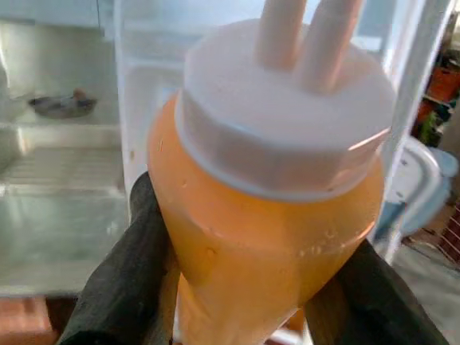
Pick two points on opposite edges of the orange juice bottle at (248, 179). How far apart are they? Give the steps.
Real size ~ 4.7 cm
Edge pixels: (149, 167), (381, 196)
Size in the image = sqrt((381 - 149)**2 + (196 - 167)**2) = 234 px
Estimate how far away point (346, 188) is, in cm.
6.1
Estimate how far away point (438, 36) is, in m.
0.300
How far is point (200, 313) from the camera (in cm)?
9.0
